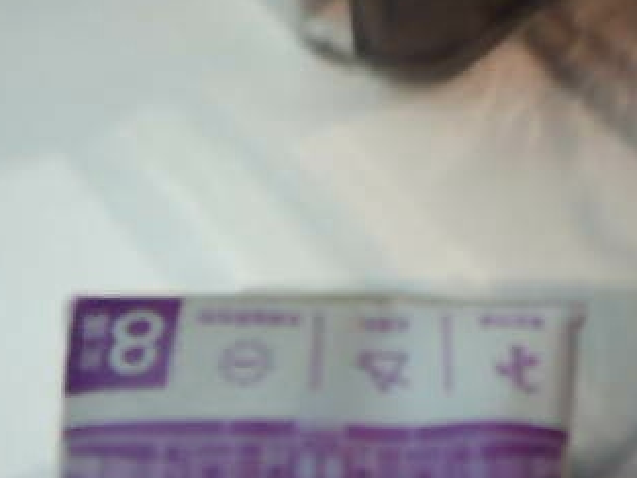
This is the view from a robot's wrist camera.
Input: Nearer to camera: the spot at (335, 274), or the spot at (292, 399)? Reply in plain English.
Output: the spot at (292, 399)
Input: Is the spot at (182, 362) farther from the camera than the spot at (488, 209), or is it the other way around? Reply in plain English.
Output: The spot at (488, 209) is deeper.
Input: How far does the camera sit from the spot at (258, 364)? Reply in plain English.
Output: Around 9 centimeters.
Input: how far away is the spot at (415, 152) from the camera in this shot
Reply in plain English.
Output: The depth is 16 centimeters.
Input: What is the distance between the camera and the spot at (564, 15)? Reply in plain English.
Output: Maybe 17 centimeters.
